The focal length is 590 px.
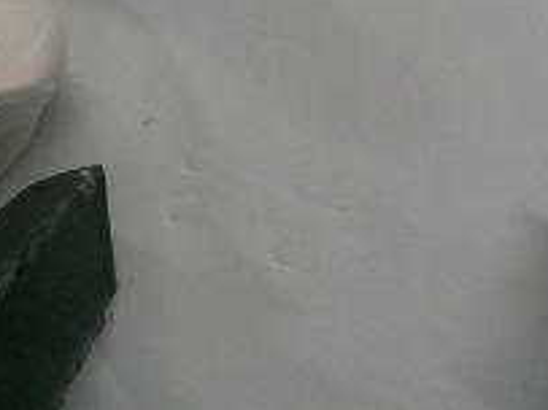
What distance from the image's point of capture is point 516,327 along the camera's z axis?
0.10 meters

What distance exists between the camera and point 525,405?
3.80 inches

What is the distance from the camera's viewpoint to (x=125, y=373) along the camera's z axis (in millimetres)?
101

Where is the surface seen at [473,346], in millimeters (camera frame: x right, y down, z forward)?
(34, 24, 100)

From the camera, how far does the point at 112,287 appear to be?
0.10m

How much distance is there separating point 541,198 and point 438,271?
0.083ft

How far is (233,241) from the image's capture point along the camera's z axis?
0.357ft

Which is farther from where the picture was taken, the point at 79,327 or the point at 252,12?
the point at 252,12

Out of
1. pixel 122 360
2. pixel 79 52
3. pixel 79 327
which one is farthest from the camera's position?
pixel 79 52

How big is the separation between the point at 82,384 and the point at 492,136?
0.289 ft

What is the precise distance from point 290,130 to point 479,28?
4.9 cm

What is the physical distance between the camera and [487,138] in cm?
11.5

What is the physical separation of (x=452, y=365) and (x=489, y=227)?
2.6 cm

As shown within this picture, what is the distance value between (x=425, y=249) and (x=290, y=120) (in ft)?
0.12

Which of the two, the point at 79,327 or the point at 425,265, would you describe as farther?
the point at 425,265

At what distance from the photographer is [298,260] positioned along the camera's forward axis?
0.351ft

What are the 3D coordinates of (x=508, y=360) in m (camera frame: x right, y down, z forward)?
(0.040, 0.026, 0.099)

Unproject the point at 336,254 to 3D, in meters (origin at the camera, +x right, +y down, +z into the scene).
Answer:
(0.011, 0.009, 0.107)

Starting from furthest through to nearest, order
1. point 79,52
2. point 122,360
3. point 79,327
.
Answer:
point 79,52, point 122,360, point 79,327

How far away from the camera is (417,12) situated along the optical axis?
0.418ft

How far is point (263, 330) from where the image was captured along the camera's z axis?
102 millimetres

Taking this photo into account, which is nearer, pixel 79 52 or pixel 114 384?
pixel 114 384
